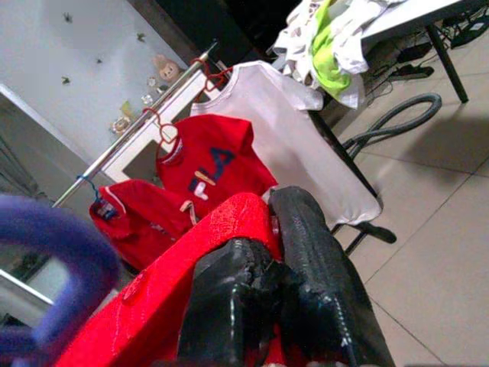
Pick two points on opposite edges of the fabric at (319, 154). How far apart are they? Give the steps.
Actual size ≈ 69.3 cm
Edge pixels: (229, 81), (378, 202)
Apparent size = √((378 − 229)² + (202 − 81)²) = 192 px
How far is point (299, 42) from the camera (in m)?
0.769
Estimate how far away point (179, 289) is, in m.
0.069
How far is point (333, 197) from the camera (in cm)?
114.7
